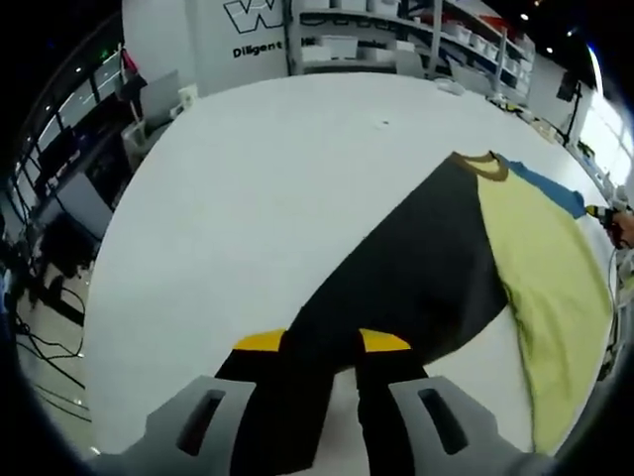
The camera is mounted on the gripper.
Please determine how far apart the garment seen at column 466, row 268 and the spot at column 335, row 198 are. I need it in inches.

~5.4 in

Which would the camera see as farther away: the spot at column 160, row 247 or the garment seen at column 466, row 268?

The spot at column 160, row 247 is further away.

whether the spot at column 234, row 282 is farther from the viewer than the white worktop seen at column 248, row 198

No.

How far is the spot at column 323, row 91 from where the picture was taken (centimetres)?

The camera is 45.7 cm from the spot at column 323, row 91.

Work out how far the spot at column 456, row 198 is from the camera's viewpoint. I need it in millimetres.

Around 193 mm.

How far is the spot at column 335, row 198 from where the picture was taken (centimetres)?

It's roughly 20.2 cm from the lens.

